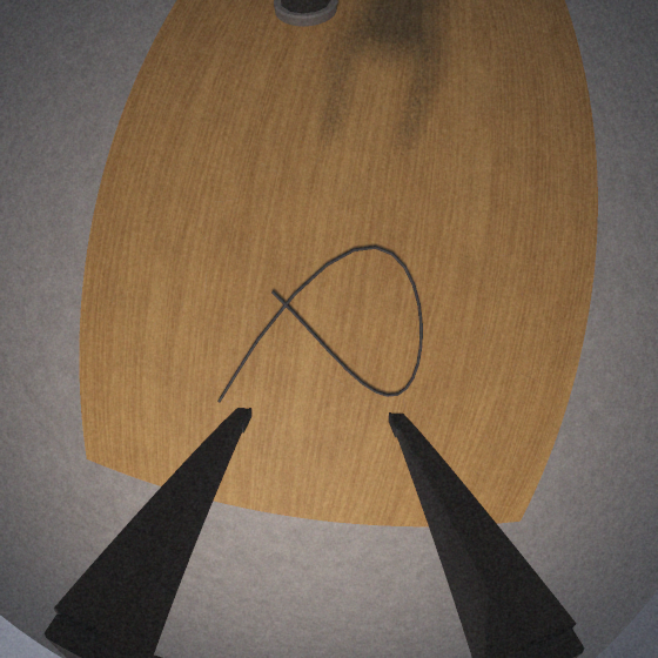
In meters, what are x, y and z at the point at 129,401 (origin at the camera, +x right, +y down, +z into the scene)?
(-0.265, 0.096, 0.370)

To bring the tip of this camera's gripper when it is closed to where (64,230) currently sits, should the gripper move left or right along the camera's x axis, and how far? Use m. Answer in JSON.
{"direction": "left", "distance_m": 1.010}

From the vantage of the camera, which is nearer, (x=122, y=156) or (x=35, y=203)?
(x=122, y=156)

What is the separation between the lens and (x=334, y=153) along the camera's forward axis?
33.9 cm

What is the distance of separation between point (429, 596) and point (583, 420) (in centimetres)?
109.8

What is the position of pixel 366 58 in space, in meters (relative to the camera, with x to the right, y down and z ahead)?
(0.048, -0.355, 0.321)

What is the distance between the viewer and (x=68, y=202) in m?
0.903

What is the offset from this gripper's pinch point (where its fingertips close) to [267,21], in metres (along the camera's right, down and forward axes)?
(-0.083, -0.473, 0.166)

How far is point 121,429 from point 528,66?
81.4 centimetres

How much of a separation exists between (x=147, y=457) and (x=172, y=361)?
154 millimetres

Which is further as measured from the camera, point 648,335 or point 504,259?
point 648,335

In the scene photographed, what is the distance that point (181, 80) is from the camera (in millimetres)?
318

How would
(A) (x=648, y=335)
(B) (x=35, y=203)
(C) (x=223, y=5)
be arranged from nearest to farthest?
(C) (x=223, y=5) → (B) (x=35, y=203) → (A) (x=648, y=335)

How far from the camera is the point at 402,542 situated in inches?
43.31

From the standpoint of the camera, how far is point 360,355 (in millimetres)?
369

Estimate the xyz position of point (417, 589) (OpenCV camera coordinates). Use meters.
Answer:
(0.417, 1.223, 1.147)

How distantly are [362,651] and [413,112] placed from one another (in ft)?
7.636

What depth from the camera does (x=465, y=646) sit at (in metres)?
1.266

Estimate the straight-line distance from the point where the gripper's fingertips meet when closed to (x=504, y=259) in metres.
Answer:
0.335

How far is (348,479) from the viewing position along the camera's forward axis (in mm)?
389

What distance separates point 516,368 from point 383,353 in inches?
7.27

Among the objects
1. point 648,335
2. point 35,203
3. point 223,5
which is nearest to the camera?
point 223,5

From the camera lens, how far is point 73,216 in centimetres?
91.1

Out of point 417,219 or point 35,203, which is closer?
point 417,219

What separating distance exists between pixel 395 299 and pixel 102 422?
43.1 centimetres

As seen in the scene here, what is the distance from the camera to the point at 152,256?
13.72 inches
